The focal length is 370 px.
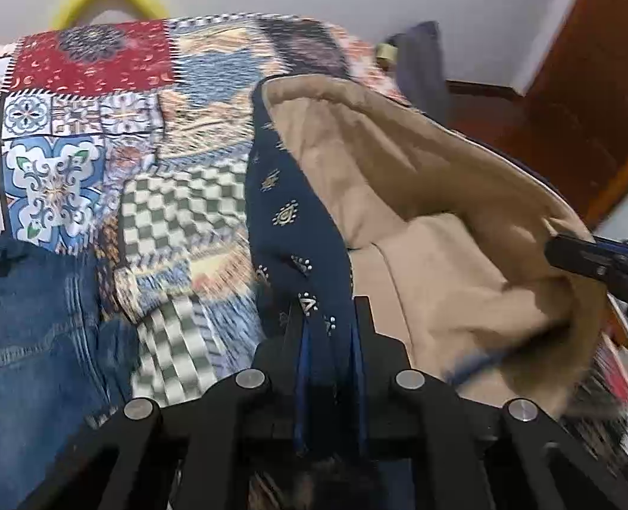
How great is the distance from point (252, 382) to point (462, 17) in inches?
69.56

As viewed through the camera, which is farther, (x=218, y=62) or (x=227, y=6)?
(x=227, y=6)

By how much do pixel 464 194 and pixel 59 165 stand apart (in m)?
0.386

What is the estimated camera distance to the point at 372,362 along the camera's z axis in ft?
0.288

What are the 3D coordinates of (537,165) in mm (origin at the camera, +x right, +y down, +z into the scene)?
(1068, -408, 1475)

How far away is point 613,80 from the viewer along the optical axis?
116.2 centimetres

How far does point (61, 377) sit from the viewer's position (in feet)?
0.772

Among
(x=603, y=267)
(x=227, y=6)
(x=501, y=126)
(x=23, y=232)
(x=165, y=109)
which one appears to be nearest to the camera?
(x=603, y=267)

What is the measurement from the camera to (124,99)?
1.262 feet

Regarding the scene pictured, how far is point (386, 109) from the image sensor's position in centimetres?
19.8

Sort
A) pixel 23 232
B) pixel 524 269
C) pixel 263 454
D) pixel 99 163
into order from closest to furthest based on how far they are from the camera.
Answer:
pixel 263 454
pixel 524 269
pixel 23 232
pixel 99 163

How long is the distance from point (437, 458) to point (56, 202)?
1.333 ft

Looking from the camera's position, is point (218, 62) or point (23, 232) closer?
point (23, 232)

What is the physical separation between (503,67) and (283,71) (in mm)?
1838

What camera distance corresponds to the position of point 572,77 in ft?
4.537

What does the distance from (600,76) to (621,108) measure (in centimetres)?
20.0

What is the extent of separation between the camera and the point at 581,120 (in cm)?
142.4

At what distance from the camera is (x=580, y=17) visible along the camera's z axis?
46.83 inches

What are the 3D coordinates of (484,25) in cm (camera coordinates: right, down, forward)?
(81.5, -108.2, 135.7)

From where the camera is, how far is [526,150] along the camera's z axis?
1521 mm

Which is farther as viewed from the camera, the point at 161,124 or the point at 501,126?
the point at 501,126

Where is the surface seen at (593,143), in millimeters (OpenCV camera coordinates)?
(1420, -530, 1388)

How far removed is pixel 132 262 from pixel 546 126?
212.0 centimetres
